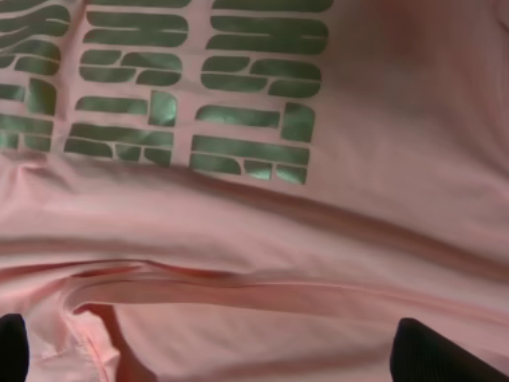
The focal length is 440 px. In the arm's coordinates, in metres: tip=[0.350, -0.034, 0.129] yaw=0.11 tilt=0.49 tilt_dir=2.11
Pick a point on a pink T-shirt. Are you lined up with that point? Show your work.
Pink T-shirt: at (247, 161)
Where the gripper would land: (266, 262)
Offset right in the picture ≈ -0.010 m
Offset up in the picture ≈ 0.052 m
Picture right, in the arm's axes = (cos(yaw), sin(yaw)) = (cos(0.11), sin(0.11)) = (0.994, 0.110)
Picture up, in the arm's axes = (-sin(yaw), cos(yaw)) = (-0.110, 0.994)
Move = offset right * picture right + offset up * picture up = -0.010 * (0.994, 0.110) + 0.052 * (-0.110, 0.994) = (-0.016, 0.051) m
Goal = tip + move = (0.350, -0.034) + (-0.016, 0.051) = (0.334, 0.017) m
Length of the move = sqrt((-0.016)^2 + 0.051^2) = 0.053 m
Lined up (within 0.02 m)? 0.053 >= 0.02, so no
